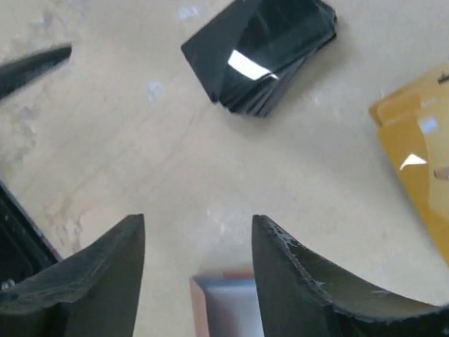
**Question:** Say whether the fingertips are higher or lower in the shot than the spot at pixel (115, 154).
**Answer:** lower

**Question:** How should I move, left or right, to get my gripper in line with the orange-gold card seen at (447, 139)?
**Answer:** right

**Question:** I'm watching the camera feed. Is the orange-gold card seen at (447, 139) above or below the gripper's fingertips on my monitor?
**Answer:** above

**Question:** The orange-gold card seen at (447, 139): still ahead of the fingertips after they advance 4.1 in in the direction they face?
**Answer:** no

